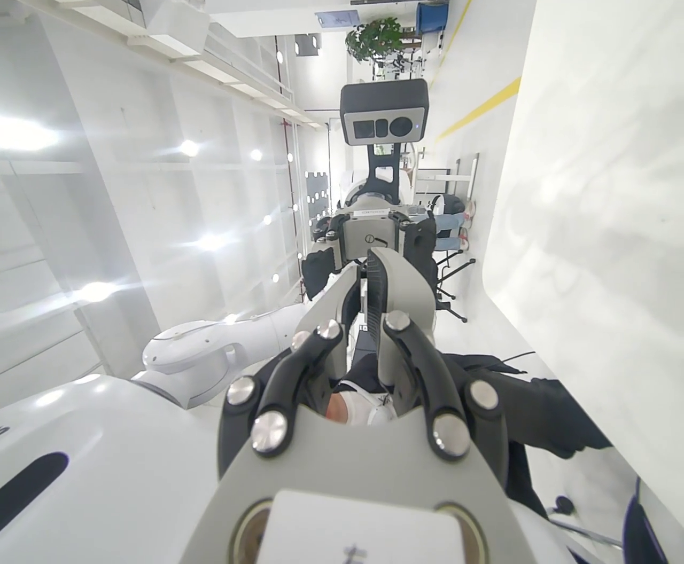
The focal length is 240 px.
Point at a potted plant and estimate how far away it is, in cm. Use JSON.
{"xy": [374, 40], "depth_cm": 438.4}
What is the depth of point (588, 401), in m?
0.230
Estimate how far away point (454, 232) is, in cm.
277.2
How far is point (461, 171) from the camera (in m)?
2.948
